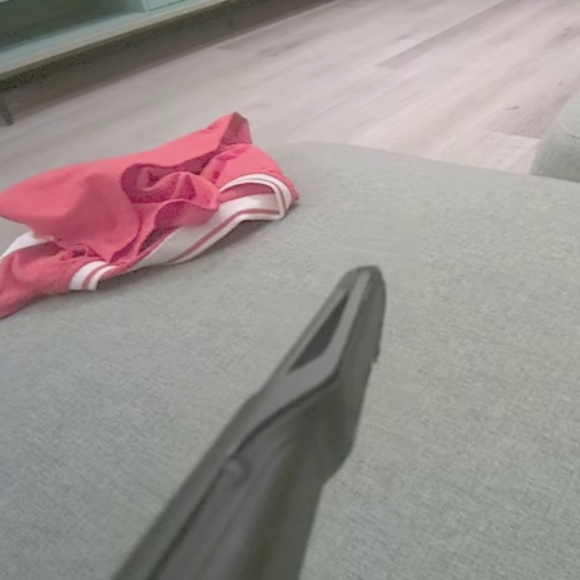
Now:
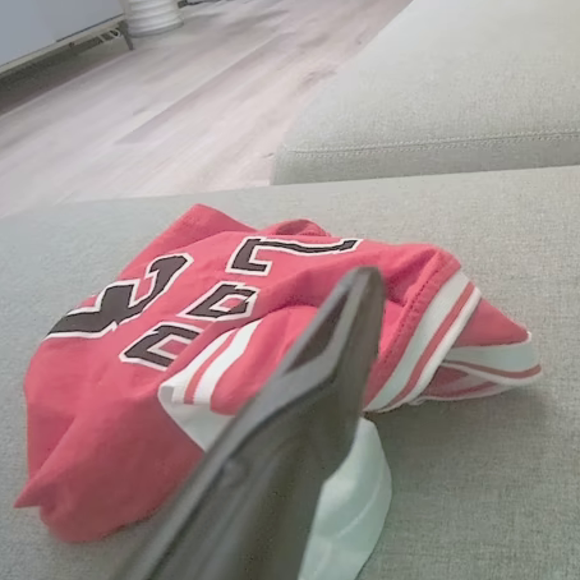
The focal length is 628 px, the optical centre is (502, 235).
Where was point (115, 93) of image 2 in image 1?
[383, 15]
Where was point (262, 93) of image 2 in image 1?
[516, 41]
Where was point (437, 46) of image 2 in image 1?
out of view
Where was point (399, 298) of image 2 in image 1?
out of view
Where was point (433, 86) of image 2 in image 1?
out of view
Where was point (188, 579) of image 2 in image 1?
on the gripper
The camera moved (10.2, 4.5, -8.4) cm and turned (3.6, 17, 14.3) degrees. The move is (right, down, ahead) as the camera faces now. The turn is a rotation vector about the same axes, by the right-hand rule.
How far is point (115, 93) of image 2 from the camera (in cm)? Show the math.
Match in image 1: (383, 15)
Lens distortion: small
Corrected for the turn = (383, 15) rotated by (-3.6, -17, -14.3) degrees = (124, 99)
Parallax in x = 124 - 115 = 9 px, too small to triangulate
Depth: about 235.7 cm
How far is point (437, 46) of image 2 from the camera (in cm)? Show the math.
Match in image 1: out of view, so can't triangulate
Depth: about 89.4 cm
